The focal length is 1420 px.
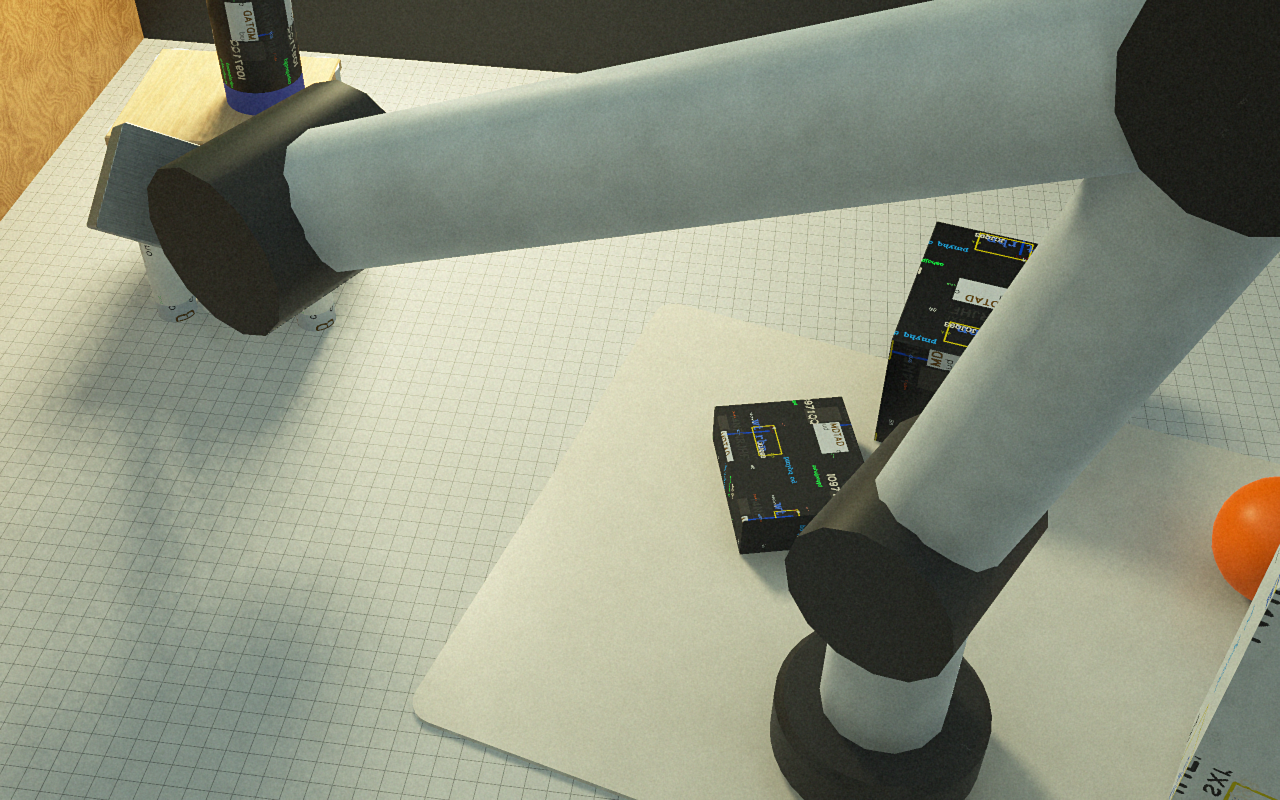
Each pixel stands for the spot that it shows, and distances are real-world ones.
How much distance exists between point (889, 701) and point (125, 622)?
39.2cm

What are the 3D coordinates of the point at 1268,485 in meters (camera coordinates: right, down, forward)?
(0.322, 0.044, 0.729)

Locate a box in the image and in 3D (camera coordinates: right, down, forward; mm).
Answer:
(782, 466), at (78, 36, 780)

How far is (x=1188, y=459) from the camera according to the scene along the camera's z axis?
2.713 feet

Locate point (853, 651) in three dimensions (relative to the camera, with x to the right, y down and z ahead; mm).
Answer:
(87, 103, 583)

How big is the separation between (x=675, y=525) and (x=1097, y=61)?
44.6cm

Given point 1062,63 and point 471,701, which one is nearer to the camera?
point 1062,63

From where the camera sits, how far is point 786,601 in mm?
746

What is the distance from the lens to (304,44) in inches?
45.47

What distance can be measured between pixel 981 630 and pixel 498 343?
0.348 metres

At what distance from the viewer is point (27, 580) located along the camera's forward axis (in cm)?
75.3

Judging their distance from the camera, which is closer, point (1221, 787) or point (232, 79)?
point (1221, 787)

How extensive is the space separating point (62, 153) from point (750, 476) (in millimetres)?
599

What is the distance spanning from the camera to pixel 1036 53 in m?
0.390

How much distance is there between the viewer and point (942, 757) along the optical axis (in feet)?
2.091

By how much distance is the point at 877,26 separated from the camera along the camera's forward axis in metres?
0.423

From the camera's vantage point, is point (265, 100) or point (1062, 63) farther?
point (265, 100)

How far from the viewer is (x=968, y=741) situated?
644 mm
